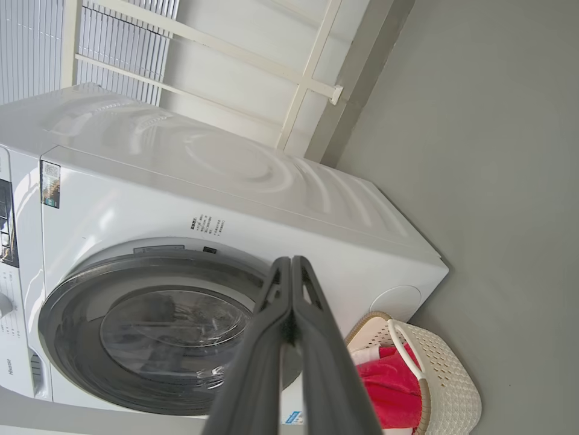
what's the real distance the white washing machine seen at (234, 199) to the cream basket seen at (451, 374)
They're about 47.8 centimetres apart.
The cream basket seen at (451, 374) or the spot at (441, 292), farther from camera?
Farther: the spot at (441, 292)
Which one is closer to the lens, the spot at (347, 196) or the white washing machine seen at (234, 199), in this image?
The white washing machine seen at (234, 199) is nearer.
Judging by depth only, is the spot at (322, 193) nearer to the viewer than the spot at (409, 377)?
no
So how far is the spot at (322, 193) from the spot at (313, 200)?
~9.2 centimetres
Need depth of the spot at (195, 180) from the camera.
Approximately 53.8 centimetres.
